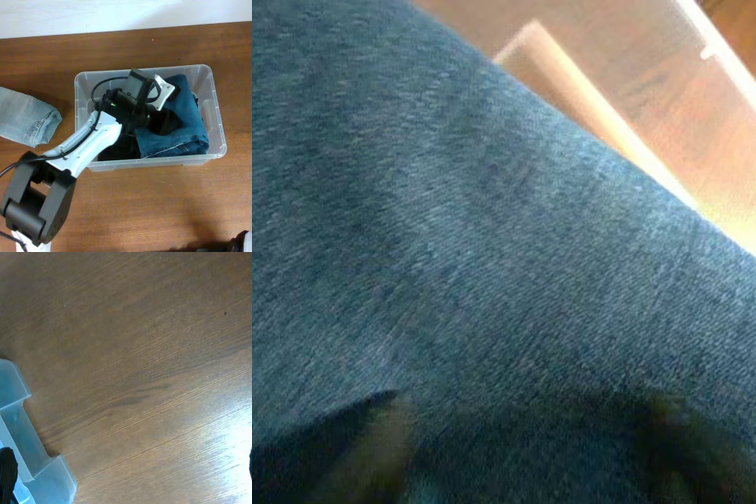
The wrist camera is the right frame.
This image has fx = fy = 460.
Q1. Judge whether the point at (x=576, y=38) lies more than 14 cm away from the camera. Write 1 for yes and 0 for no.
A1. 1

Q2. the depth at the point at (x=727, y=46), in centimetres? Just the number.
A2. 39.4

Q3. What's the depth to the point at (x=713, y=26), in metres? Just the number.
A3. 0.391

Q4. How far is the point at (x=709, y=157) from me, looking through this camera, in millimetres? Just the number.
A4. 341

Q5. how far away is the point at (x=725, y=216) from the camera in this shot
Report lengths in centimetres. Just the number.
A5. 33.3

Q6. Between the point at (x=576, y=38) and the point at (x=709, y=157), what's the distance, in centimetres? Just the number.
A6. 13.5

